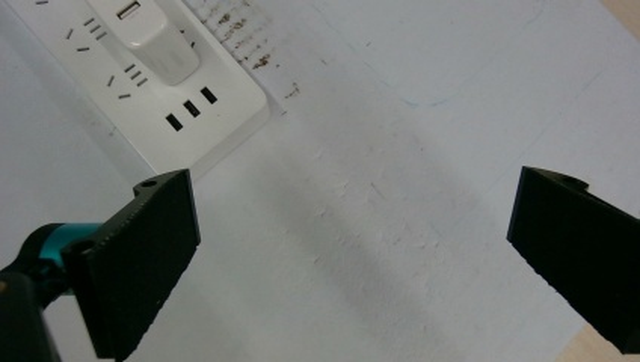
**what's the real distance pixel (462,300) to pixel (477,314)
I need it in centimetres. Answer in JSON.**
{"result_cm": 1.5}

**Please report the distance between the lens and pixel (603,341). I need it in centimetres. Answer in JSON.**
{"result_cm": 24.3}

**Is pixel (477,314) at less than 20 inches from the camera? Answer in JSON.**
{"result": true}

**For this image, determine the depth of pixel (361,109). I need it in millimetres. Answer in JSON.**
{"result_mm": 250}

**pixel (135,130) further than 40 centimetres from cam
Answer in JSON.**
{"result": false}

